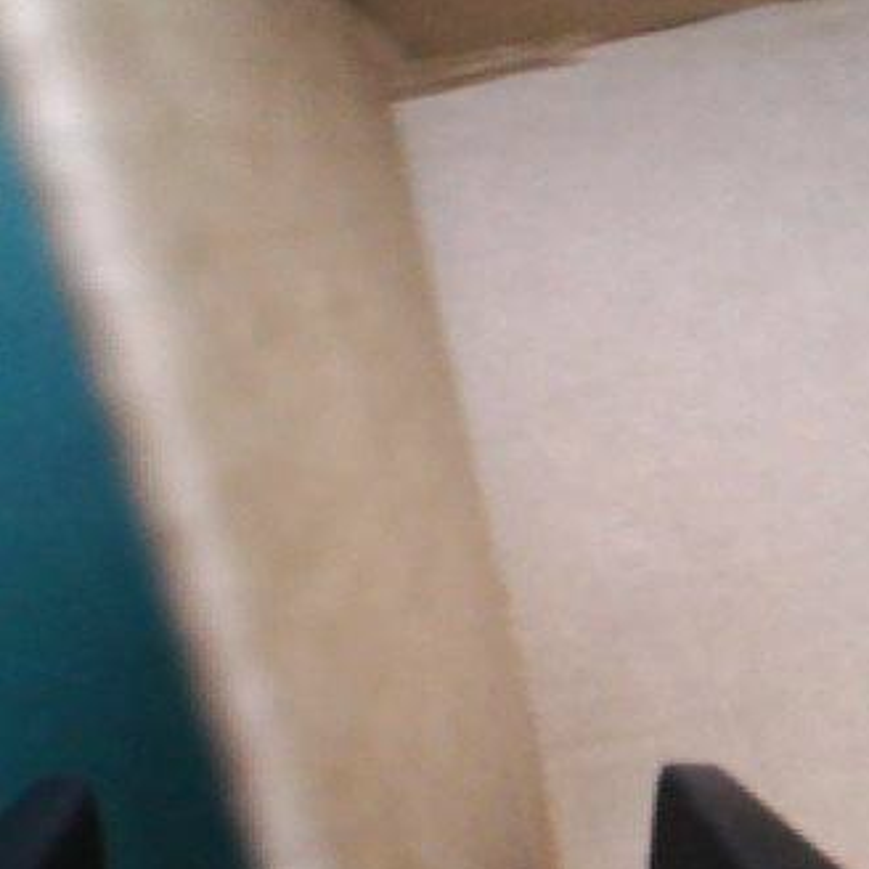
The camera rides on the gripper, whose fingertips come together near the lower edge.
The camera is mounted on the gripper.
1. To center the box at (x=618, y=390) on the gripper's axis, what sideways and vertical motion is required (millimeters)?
Right by 27 mm; up by 34 mm.
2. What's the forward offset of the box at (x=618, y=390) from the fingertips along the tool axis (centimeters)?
4.1 cm.
